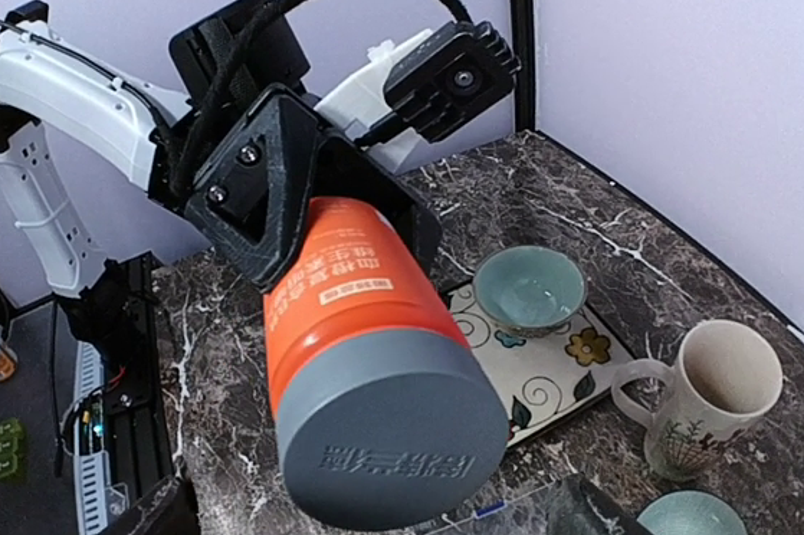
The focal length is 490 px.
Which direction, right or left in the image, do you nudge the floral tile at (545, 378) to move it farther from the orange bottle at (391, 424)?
right
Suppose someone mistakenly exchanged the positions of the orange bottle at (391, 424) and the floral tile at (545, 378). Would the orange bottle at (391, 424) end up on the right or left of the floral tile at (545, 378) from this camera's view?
right
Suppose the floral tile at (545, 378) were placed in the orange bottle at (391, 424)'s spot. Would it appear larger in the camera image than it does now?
yes
